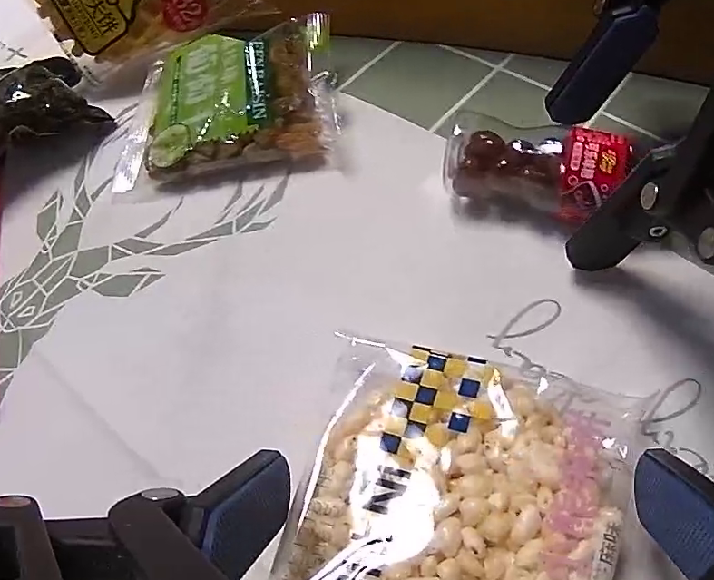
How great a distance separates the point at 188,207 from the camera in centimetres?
24.4

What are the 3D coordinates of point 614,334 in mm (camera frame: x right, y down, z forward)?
(76, 13, 191)

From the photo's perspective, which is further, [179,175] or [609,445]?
[179,175]

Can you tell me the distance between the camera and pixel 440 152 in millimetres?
242

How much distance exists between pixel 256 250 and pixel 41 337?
0.083m

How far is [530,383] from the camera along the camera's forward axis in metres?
0.158

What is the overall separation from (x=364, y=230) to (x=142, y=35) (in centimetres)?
13.9

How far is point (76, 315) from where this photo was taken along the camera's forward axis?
0.732 feet

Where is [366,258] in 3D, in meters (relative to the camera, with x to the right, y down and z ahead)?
(0.003, -0.010, 0.220)

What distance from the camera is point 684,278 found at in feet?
0.650

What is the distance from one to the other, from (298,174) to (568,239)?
0.331 feet

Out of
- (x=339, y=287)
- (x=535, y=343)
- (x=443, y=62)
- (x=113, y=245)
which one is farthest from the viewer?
(x=443, y=62)

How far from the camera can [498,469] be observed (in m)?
0.146

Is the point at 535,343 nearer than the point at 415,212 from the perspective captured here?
Yes

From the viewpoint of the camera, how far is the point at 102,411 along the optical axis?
201 mm

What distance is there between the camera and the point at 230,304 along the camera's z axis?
21.7 cm

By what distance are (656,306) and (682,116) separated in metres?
0.094

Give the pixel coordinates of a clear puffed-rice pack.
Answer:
[463,511]
